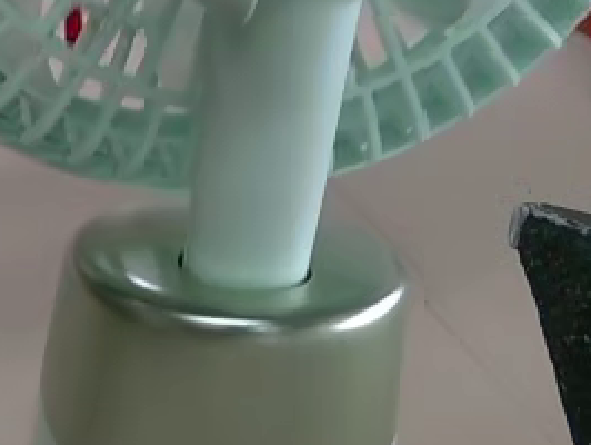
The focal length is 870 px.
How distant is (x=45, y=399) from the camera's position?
5.59 inches

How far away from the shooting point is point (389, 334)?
138 millimetres

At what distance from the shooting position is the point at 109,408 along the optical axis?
0.425 feet

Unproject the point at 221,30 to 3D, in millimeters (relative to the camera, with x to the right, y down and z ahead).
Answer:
(-9, -23, 103)

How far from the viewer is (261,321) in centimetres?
12.3

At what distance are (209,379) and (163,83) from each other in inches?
1.75

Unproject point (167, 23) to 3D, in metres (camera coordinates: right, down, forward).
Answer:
(-0.018, -0.029, 0.123)

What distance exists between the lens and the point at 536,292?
0.102 metres

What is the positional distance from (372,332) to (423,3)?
0.185 feet

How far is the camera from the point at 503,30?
140 millimetres

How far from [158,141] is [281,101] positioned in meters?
0.037

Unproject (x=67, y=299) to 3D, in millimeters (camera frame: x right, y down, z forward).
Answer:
(-36, 12, 134)

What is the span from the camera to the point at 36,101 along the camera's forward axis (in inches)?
5.00

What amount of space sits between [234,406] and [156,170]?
0.132 ft

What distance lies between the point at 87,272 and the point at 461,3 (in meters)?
0.068

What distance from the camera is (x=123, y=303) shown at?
0.406 feet

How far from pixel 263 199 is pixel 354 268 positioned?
2.6 cm

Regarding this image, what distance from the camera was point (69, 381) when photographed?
0.441ft
